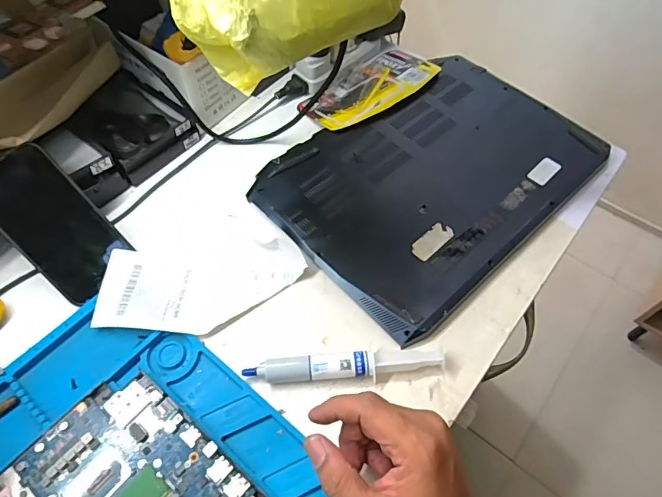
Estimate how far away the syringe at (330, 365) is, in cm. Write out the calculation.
Endpoints: (242, 370), (444, 363)
True size: about 17.4 cm
Size in the image = sqrt((444 - 242)^2 + (370 - 363)^2) = 202 px
Focal length: about 460 px
Depth = focal length * true size / size in the image = 460 * 17.4 / 202 = 39.6 cm
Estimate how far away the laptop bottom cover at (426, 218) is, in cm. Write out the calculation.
Endpoints: (323, 271), (516, 88)
True size: about 29.9 cm
Size in the image = sqrt((516 - 323)^2 + (271 - 88)^2) = 266 px
Depth = focal length * true size / size in the image = 460 * 29.9 / 266 = 51.7 cm
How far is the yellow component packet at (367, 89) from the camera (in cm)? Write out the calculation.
Endpoints: (311, 117), (425, 59)
True size: about 16.4 cm
Size in the image = sqrt((425 - 311)^2 + (117 - 59)^2) = 128 px
Depth = focal length * true size / size in the image = 460 * 16.4 / 128 = 58.9 cm
